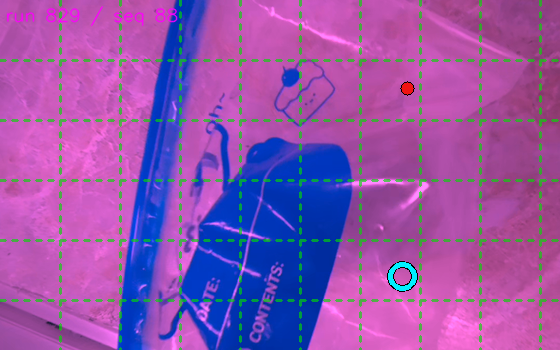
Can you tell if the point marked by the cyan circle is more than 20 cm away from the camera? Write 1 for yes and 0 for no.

0

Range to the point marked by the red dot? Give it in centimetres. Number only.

16

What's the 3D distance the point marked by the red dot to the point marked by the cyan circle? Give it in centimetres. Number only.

9

